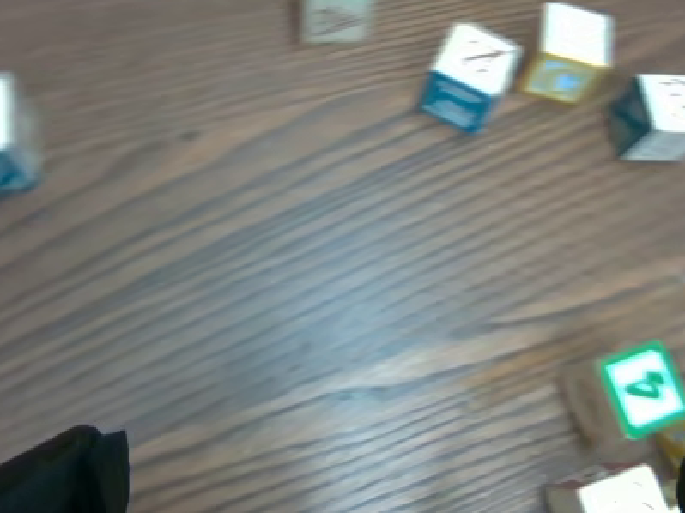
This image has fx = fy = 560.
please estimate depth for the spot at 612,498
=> 18.1 cm
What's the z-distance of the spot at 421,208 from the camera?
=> 24.5 cm
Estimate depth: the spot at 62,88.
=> 24.7 cm
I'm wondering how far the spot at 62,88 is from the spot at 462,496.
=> 23.5 cm
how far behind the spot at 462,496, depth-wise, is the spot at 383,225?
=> 3.5 cm
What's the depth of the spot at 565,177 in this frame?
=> 25.9 cm
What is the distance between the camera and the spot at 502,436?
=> 21.5 cm
